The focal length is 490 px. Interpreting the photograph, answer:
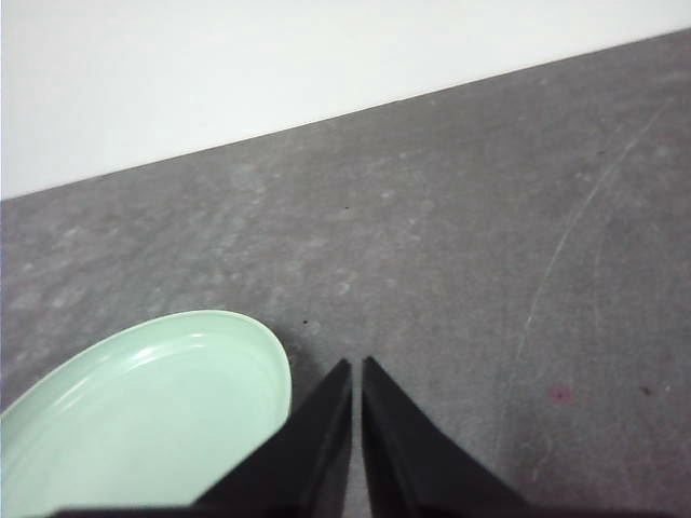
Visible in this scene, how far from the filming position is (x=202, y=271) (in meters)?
0.439

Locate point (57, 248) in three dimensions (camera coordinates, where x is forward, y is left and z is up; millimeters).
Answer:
(580, 351, 10)

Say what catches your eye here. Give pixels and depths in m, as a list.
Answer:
- thin scratch (561, 243): 0.334 m
- plate (139, 417): 0.301 m

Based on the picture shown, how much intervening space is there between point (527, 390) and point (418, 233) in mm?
176

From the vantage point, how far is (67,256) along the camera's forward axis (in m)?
0.554

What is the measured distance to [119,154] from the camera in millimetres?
767

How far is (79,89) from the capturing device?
71.1 cm

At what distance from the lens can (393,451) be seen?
7.9cm

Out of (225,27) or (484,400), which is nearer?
(484,400)

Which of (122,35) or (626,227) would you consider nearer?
(626,227)

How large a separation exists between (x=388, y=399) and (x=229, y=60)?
2.223 ft

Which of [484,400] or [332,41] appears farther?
[332,41]

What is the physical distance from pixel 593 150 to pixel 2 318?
570 mm

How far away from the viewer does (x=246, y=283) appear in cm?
40.3

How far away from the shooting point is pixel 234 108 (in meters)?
0.714

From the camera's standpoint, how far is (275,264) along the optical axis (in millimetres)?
415

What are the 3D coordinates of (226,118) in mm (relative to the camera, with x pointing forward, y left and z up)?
(724, 189, 207)

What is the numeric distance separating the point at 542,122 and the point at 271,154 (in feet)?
1.114
